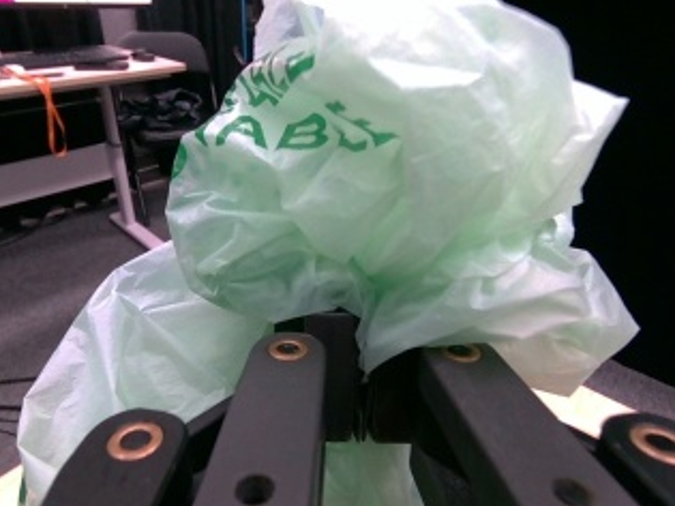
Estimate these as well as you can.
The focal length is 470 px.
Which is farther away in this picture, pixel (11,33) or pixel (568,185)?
pixel (11,33)
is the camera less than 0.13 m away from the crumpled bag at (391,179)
yes
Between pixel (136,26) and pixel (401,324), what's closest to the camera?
pixel (401,324)
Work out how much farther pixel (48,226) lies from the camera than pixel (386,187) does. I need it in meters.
1.92
